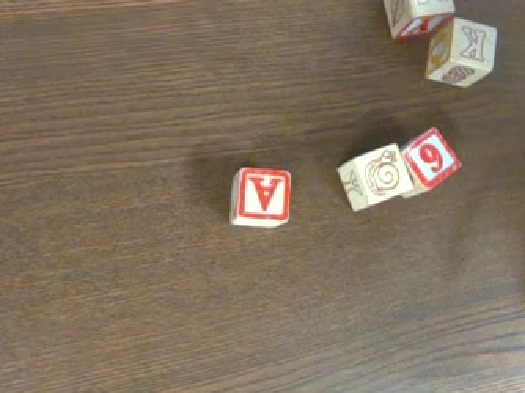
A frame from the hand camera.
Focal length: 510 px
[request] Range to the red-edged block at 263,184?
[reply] About 29.5 cm
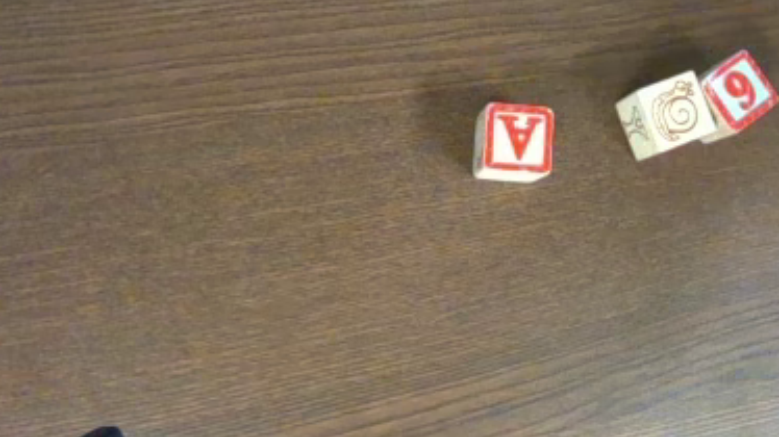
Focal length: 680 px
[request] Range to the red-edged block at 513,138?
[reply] About 29.4 cm
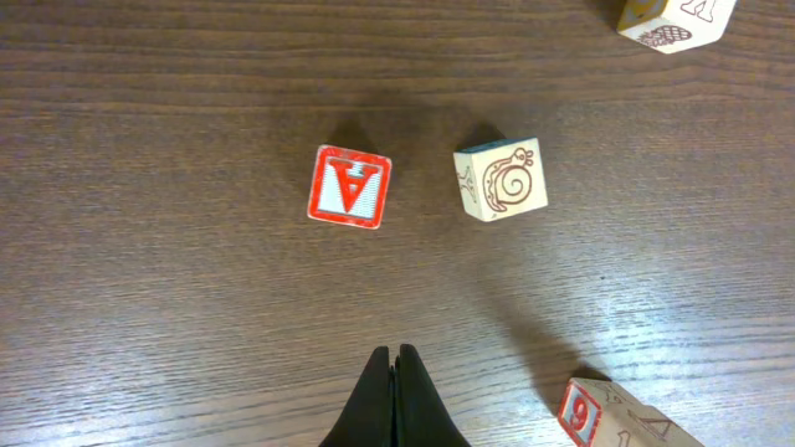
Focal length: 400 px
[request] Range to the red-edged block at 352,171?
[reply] About 16.1 cm
